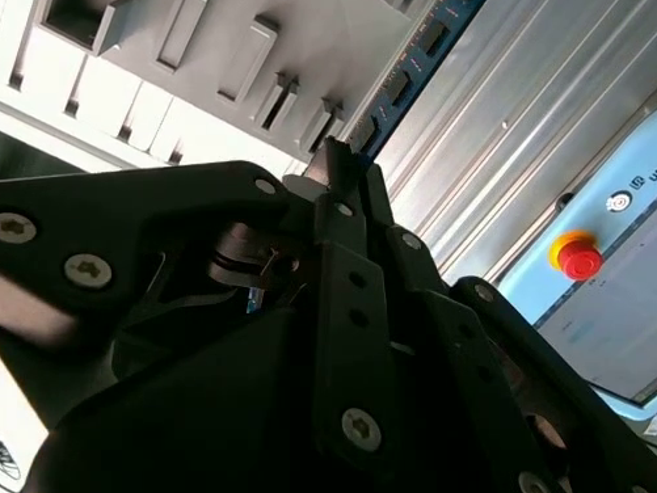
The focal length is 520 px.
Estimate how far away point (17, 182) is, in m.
0.083
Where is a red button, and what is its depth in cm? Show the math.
Location: (580, 261)
Edge pixels: (564, 245), (594, 275)
Apparent size = sqrt((594 - 564)**2 + (275 - 245)**2) = 42 px
Real size ~ 3.0 cm
Distance from the camera = focal length * real size / apparent size = 520 * 3.0 / 42 = 37.1 cm
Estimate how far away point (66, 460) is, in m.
0.054
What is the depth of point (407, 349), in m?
0.099
